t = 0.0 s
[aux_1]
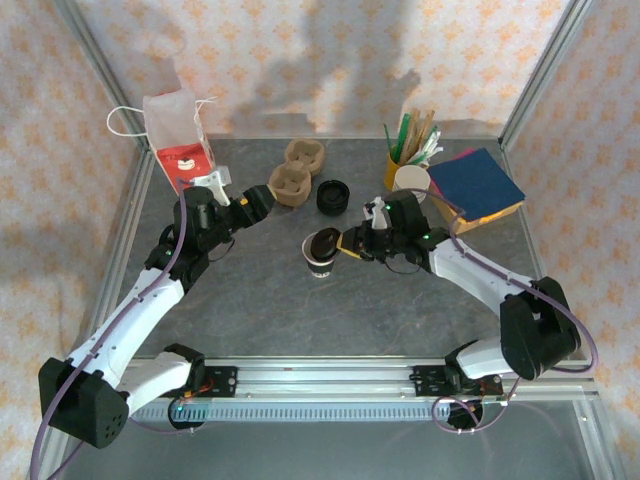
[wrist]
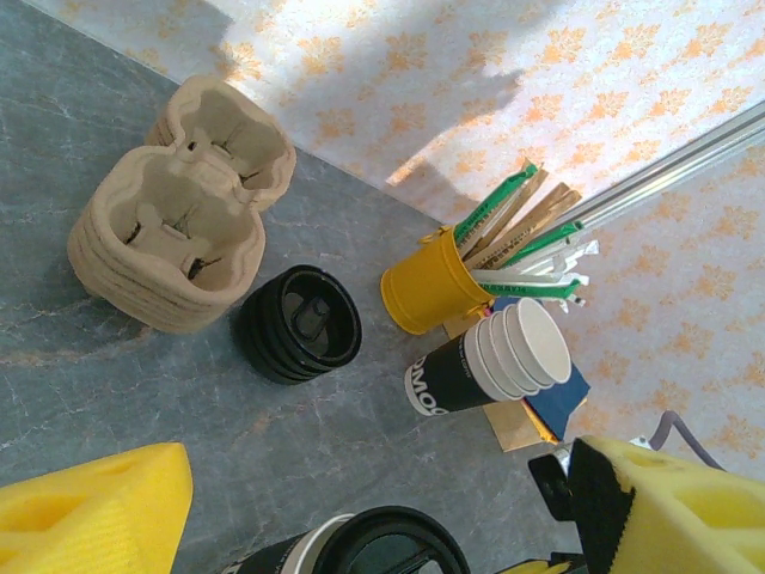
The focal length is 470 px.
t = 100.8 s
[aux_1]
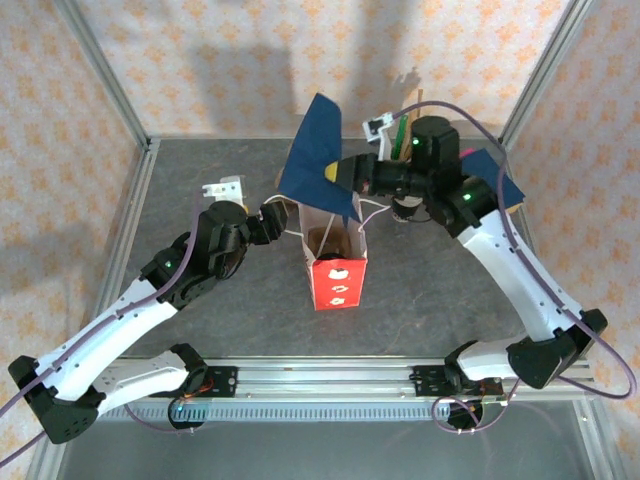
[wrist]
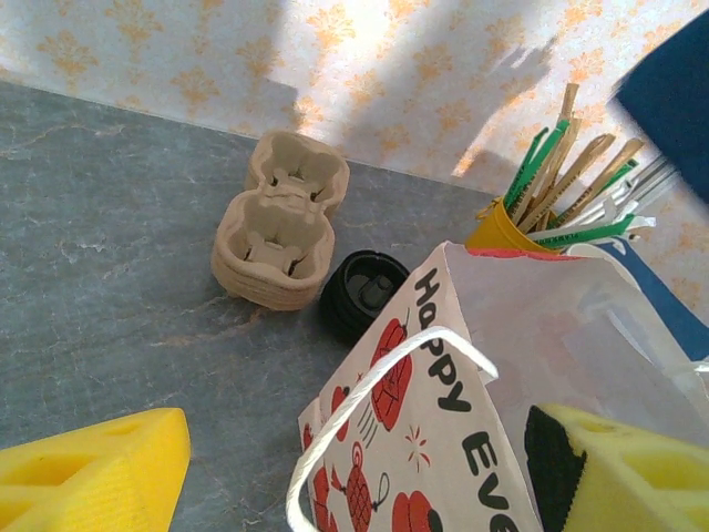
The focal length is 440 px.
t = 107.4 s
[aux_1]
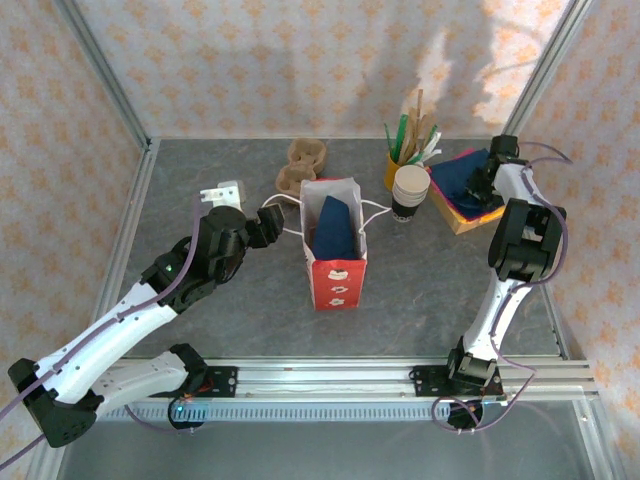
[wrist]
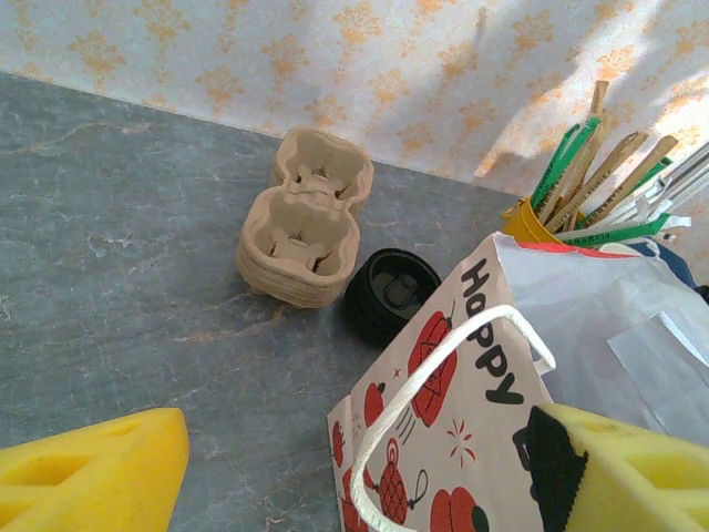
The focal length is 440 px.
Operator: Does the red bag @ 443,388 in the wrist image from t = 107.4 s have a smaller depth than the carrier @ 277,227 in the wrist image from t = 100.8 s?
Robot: Yes
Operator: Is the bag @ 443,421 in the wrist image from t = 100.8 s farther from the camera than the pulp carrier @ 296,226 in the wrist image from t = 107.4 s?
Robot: No
